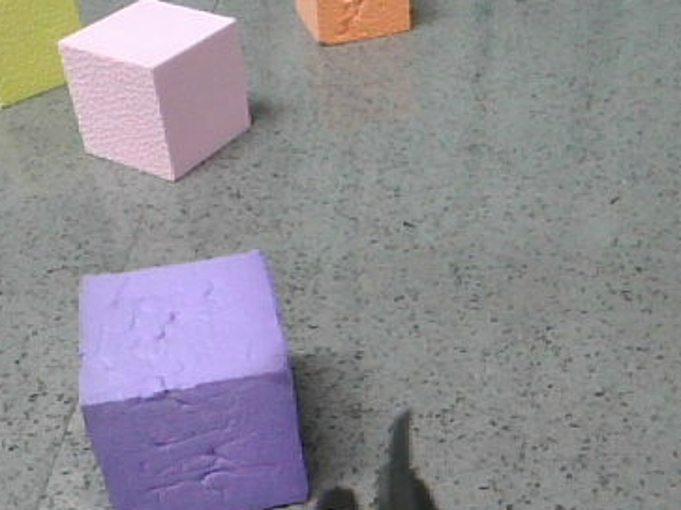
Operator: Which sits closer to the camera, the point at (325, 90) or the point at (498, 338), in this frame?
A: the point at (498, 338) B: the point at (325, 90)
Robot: A
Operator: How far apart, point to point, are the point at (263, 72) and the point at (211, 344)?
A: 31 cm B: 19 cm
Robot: A
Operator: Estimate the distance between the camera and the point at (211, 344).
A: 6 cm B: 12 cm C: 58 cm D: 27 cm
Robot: D
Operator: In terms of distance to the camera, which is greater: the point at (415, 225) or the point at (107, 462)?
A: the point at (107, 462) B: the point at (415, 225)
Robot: B
